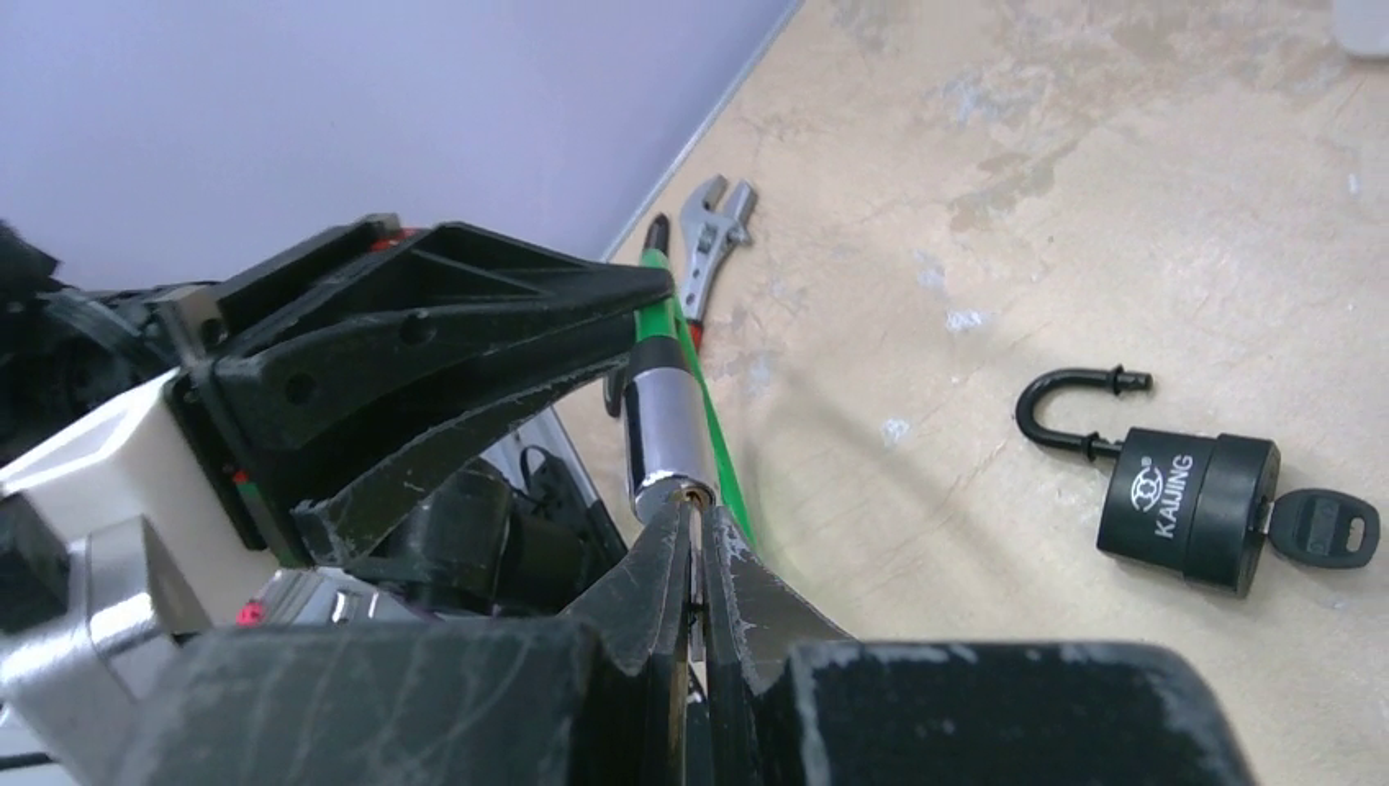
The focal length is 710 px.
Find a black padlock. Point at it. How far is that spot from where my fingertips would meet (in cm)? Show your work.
Where the fingertips would meet: pixel (698, 528), depth ≈ 14.8 cm
Black padlock: pixel (1188, 516), depth ≈ 25.5 cm
Ahead = object depth - fingertip depth = 25.5 - 14.8 = 10.7 cm
Right of the fingertips ≈ 17.6 cm
Down from the fingertips ≈ 1.5 cm
Distance = sqrt(ahead^2 + right^2 + down^2) = sqrt(10.7^2 + 17.6^2 + 1.5^2) = 20.7 cm
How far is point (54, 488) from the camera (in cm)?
13.9
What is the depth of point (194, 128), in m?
0.51
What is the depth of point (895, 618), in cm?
34.3
